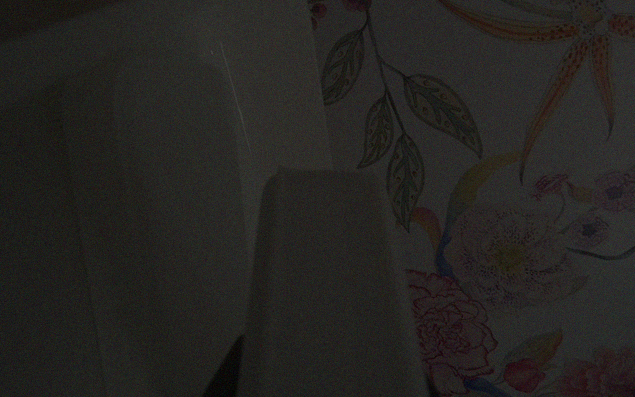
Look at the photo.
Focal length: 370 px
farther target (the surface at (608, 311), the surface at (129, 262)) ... The surface at (608, 311)
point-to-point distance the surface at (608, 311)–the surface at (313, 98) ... 33.8 cm
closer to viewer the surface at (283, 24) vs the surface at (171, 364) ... The surface at (171, 364)
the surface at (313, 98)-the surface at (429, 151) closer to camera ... The surface at (313, 98)
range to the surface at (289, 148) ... 28.0 cm
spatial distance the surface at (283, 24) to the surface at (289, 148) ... 8.7 cm
